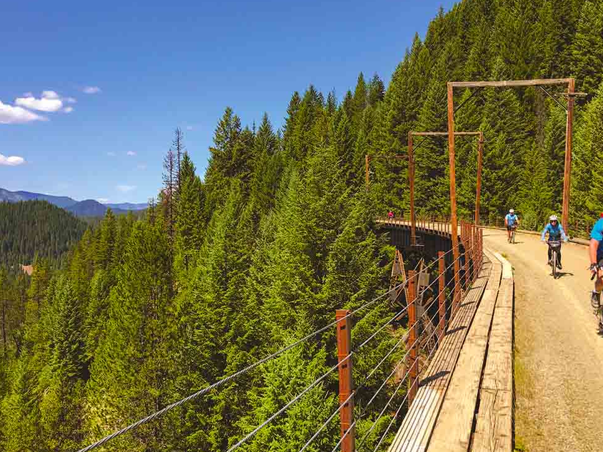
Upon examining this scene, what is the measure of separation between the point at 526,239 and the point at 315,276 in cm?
1427

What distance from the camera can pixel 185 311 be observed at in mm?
32254

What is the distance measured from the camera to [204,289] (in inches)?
1140

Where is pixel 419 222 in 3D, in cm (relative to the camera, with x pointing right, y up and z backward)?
(1197, 33, -4410)

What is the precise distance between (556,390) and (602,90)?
44.7 meters

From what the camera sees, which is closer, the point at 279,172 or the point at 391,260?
the point at 391,260

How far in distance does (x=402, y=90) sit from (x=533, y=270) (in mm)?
55282

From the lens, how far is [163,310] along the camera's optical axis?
32.3 metres

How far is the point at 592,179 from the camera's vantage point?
115ft

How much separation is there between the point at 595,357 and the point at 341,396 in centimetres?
552

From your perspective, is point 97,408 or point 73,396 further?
point 73,396

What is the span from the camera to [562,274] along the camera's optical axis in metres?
14.1

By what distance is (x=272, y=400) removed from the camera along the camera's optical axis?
17.9m

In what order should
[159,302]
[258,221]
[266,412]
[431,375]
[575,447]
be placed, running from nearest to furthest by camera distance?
1. [575,447]
2. [431,375]
3. [266,412]
4. [159,302]
5. [258,221]

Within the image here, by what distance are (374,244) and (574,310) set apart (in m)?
20.9

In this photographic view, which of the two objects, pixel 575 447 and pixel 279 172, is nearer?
pixel 575 447

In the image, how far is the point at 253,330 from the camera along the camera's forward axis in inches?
1104

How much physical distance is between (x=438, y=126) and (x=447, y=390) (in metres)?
59.8

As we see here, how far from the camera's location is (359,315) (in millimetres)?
25250

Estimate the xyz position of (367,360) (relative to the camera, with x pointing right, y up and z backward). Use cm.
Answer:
(336, -681, -2178)

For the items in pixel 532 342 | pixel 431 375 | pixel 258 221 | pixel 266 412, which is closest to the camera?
pixel 431 375

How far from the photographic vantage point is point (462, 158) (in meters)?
56.2

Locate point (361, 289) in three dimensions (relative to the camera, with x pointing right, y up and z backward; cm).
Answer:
(341, -362, -2478)
